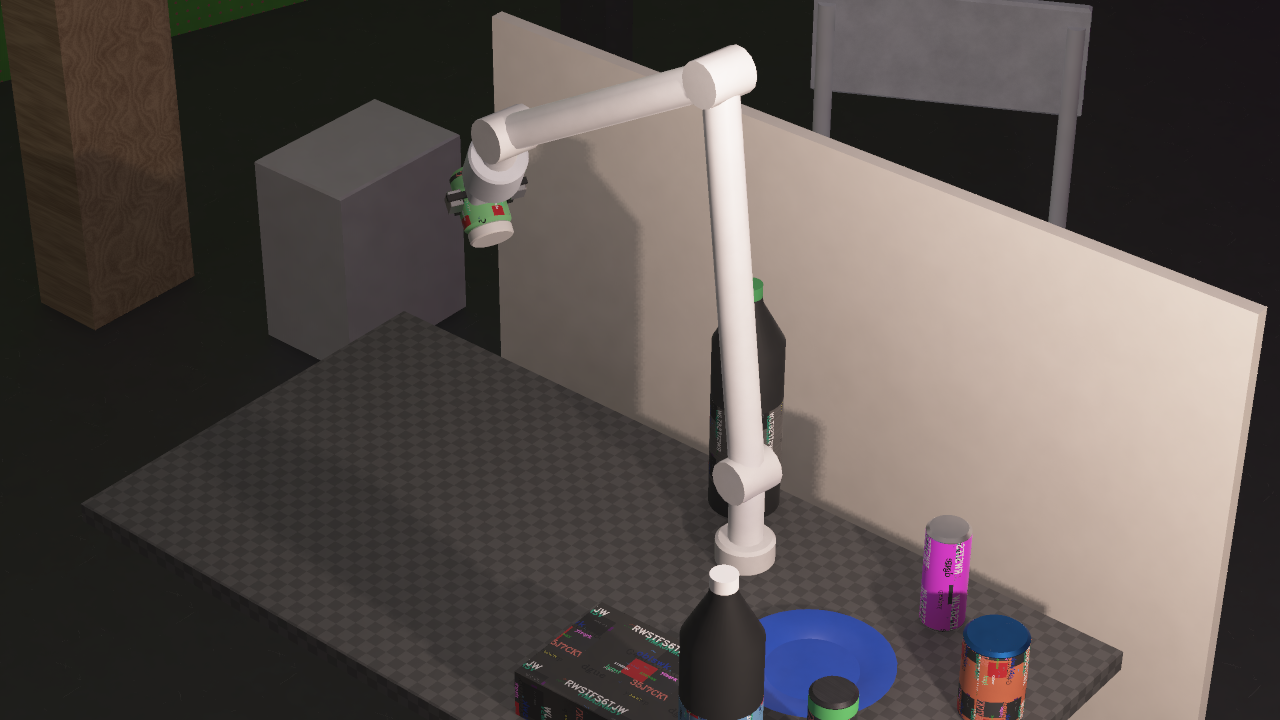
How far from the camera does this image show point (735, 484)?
323.9 centimetres

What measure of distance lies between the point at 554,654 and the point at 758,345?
45.2 cm

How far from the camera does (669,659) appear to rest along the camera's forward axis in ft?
10.109

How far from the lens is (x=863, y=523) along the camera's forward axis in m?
3.686

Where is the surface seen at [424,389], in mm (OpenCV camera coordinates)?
(-279, 38, 3632)

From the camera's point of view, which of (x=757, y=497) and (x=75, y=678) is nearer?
(x=757, y=497)

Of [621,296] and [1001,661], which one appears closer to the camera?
[1001,661]

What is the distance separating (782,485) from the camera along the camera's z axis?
3.757 meters

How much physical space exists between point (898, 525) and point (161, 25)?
1.866 m

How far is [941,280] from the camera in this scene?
3.410m

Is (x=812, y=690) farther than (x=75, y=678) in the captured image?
No

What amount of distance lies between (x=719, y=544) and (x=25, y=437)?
1.827 metres

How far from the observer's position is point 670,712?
3.007m

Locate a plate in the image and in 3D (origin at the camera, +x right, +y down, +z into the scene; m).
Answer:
(820, 654), at (0.205, 0.334, 3.181)

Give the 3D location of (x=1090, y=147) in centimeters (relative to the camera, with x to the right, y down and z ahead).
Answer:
(89.9, -42.4, 559.1)

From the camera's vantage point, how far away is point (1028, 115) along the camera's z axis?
5.701 meters

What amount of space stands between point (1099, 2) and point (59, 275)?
2418 mm

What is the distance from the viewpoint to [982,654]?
302.2 centimetres
